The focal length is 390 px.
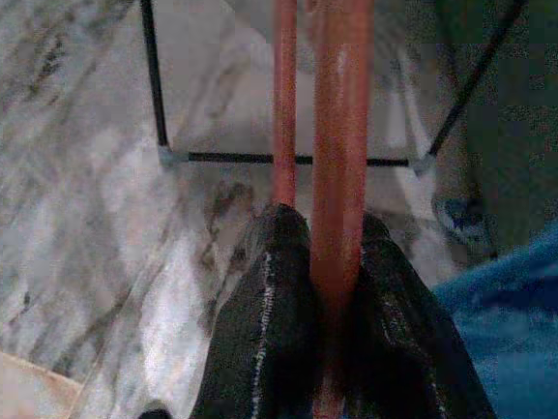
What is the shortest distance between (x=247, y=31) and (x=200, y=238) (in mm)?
504

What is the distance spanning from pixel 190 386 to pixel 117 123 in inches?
21.03

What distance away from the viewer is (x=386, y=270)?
6.4 cm

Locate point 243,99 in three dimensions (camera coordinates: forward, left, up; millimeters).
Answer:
(867, 78, 244)

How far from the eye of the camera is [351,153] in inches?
2.39

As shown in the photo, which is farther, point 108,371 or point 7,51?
point 7,51

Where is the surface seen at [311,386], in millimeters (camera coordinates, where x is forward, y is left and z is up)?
(59, -5, -27)

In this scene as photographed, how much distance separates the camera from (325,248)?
64 millimetres

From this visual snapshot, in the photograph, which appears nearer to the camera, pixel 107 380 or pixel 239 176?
pixel 107 380

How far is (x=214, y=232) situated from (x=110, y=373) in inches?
11.96

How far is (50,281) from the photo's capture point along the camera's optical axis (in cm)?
70.2

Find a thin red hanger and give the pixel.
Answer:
(340,127)

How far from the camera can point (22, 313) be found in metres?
0.679

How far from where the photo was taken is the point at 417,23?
1.005 metres

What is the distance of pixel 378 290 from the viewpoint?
61 millimetres

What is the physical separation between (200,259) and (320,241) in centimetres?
71.6

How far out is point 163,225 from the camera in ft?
2.502
